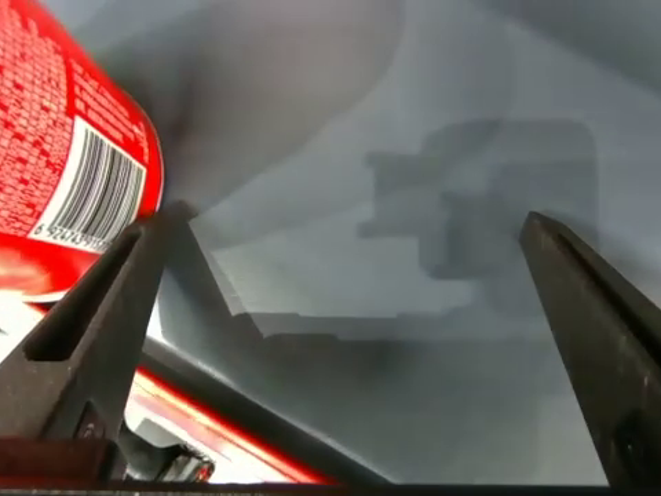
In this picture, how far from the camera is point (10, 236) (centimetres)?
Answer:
roughly 8.8 cm
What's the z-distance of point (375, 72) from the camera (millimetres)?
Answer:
roughly 132 mm
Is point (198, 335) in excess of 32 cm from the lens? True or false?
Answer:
false
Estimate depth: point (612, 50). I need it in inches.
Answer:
roughly 5.3 in
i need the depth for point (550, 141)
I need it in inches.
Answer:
roughly 5.1 in
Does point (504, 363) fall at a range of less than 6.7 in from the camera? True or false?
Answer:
true
